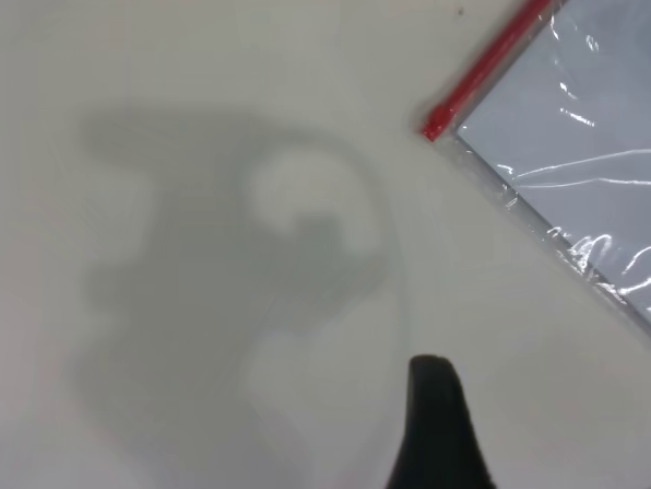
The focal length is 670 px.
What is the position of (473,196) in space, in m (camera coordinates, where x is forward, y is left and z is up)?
(0.390, -0.086, 0.028)

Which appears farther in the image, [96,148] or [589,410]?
[589,410]

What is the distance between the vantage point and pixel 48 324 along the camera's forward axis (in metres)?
0.37

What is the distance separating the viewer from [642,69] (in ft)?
1.28

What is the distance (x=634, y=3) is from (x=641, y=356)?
0.688ft

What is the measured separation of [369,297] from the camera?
390 millimetres

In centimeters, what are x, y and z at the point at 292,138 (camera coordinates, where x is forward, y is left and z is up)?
(37.0, 1.8, 5.9)

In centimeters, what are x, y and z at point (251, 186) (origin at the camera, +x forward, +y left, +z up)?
(37.1, 4.1, 3.2)

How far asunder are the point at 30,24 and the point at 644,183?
0.35m

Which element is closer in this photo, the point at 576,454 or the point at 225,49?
the point at 225,49

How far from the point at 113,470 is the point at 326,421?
124 millimetres

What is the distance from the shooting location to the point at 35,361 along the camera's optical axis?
368mm

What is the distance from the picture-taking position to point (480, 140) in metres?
0.38

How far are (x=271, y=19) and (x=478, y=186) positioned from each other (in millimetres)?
149

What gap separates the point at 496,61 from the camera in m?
0.38

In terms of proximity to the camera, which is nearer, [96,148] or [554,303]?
[96,148]

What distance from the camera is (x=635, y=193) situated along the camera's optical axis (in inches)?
15.83

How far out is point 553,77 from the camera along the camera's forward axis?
38.5cm

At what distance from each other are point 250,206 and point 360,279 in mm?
76

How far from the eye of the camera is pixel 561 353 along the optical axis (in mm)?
412

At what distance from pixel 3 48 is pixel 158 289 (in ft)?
0.48
